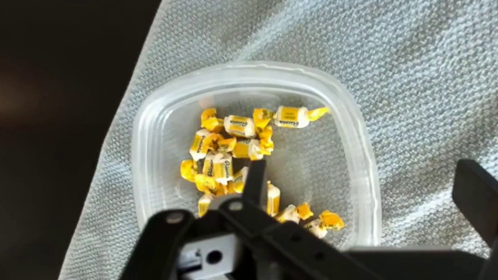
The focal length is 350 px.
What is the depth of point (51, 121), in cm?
34.5
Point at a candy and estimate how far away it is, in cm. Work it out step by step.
Position in the image: (292, 118)
Edge pixels: (274, 116), (319, 117)
Size in pixels = sqrt((319 - 274)^2 + (117 - 116)^2) = 45 px
True size ≈ 3.2 cm
Distance = focal length * true size / size in pixels = 350 * 3.2 / 45 = 24.9 cm
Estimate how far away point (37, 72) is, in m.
0.34
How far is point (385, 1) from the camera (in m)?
0.23
